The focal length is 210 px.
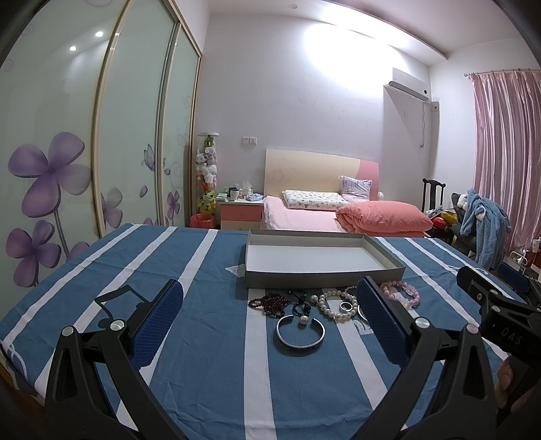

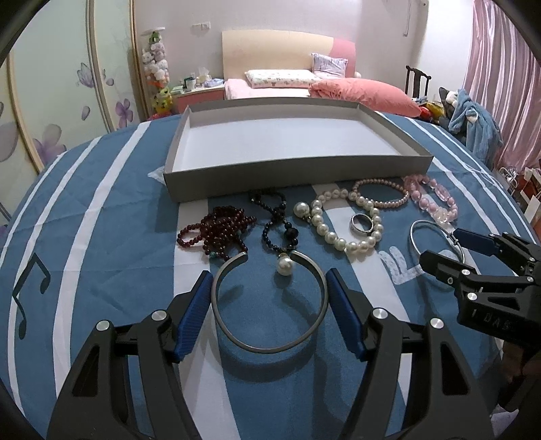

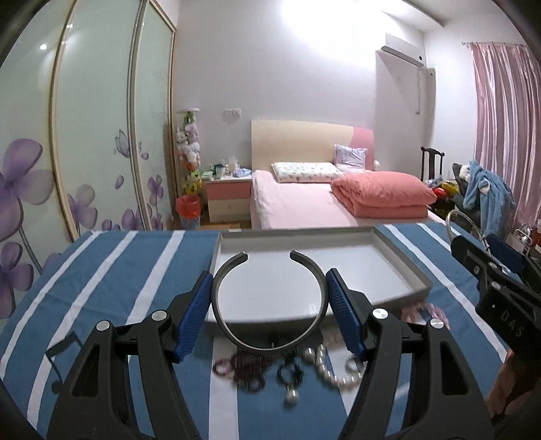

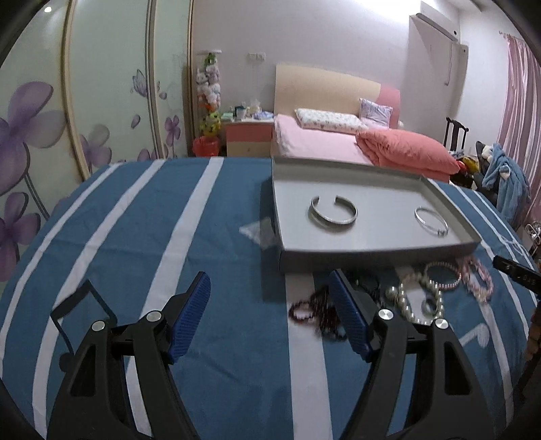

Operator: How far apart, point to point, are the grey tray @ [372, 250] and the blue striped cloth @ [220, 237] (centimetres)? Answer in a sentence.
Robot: The distance of the grey tray @ [372, 250] from the blue striped cloth @ [220, 237] is about 16.4 cm.
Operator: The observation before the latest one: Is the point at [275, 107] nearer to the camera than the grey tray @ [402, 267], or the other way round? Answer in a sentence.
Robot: Comparing how far the grey tray @ [402, 267] and the point at [275, 107] are from the camera, the nearer is the grey tray @ [402, 267].
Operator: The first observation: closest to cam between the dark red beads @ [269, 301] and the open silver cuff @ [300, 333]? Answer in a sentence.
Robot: Between the open silver cuff @ [300, 333] and the dark red beads @ [269, 301], the nearer to the camera turns out to be the open silver cuff.
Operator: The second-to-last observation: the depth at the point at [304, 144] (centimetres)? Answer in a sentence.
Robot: The distance from the camera to the point at [304, 144] is 219.2 cm.
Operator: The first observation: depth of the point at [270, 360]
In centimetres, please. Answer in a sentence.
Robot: The estimated depth of the point at [270, 360] from the camera is 20.8 cm.
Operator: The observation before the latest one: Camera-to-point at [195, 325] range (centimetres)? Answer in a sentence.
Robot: As far as I can tell, the point at [195, 325] is 8.2 cm from the camera.
